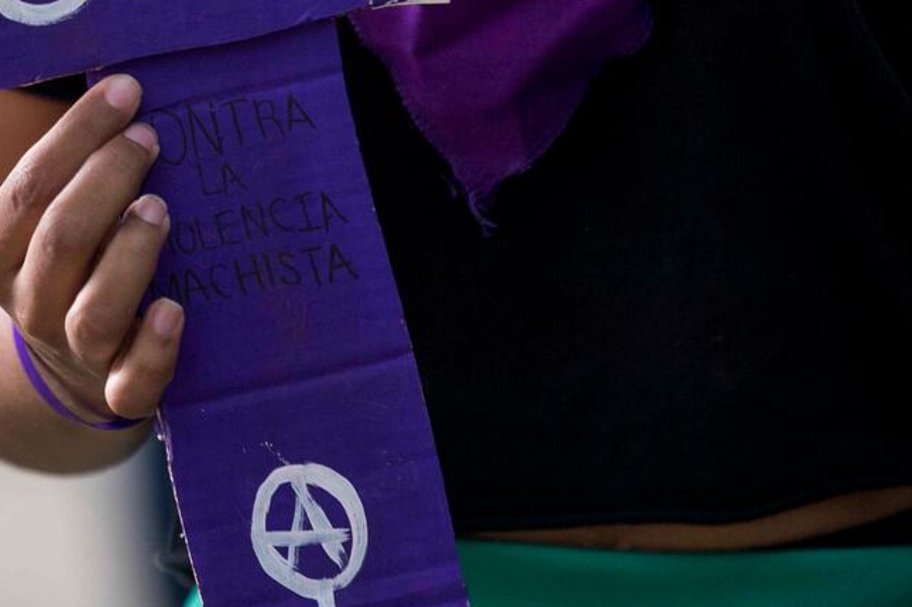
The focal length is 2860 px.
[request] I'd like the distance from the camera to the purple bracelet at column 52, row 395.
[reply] 82.1 cm
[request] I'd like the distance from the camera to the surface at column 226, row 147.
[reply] 75.5 cm
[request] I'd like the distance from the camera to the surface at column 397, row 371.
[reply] 75.2 cm
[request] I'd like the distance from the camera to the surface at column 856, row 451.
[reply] 86.3 cm
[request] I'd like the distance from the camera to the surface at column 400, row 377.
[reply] 75.2 cm
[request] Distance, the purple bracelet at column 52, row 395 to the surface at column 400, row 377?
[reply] 11.9 cm
